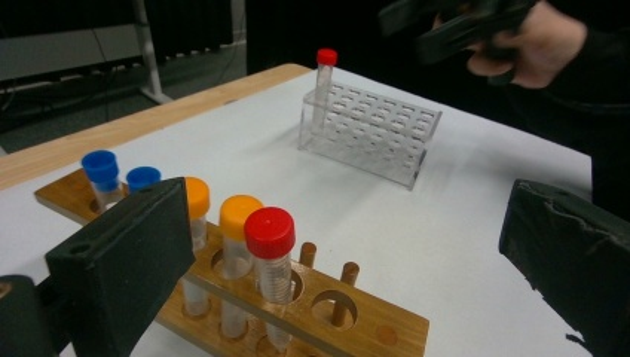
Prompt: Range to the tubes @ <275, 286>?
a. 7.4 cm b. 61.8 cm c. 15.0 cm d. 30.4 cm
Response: c. 15.0 cm

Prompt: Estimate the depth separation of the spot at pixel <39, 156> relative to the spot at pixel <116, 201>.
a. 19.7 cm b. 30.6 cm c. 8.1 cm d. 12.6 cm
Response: a. 19.7 cm

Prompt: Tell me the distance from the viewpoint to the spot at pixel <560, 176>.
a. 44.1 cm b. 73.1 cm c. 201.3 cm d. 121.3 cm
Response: a. 44.1 cm

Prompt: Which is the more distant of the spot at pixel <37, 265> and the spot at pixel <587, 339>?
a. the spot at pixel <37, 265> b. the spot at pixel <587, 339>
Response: a. the spot at pixel <37, 265>

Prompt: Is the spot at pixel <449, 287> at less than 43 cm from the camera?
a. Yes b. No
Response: a. Yes

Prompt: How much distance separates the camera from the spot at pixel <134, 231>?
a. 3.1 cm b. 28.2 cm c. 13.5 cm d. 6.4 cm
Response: d. 6.4 cm

